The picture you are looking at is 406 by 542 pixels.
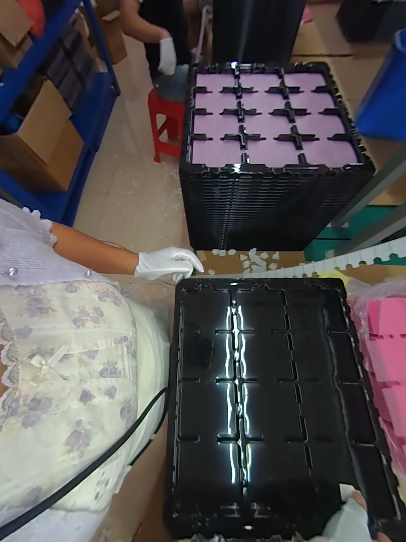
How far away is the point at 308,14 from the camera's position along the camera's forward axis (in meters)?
1.578

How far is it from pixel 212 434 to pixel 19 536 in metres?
0.248

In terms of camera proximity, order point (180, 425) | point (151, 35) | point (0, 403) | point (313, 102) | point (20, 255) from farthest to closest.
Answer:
point (151, 35) > point (313, 102) > point (180, 425) > point (20, 255) > point (0, 403)

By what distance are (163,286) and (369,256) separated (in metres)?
1.163

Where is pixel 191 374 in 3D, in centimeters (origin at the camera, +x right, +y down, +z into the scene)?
(-2.0, 18.5, 33.6)

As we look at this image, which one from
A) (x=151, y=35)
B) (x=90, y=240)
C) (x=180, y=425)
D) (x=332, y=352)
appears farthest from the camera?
(x=151, y=35)

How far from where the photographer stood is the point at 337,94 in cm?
43.0

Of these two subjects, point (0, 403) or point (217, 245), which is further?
point (217, 245)

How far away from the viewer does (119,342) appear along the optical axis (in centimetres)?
22.2

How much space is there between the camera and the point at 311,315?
367 mm

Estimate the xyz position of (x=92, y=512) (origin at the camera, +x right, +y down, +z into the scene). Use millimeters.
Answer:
(-91, 199, 155)

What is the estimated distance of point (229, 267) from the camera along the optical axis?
557 mm

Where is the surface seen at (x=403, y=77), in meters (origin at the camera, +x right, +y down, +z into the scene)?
(0.738, -0.711, 0.693)

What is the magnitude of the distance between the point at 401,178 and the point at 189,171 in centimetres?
69.1

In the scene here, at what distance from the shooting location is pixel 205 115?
1.370 feet

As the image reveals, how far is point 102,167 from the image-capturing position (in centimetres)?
203.6

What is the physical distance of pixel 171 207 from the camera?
1.640 m

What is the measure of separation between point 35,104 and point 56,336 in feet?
7.298

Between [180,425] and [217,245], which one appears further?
[217,245]

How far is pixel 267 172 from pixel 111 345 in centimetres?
35.9

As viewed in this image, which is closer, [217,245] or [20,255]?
[20,255]

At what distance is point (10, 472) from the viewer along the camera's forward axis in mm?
125

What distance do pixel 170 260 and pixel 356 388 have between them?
393mm
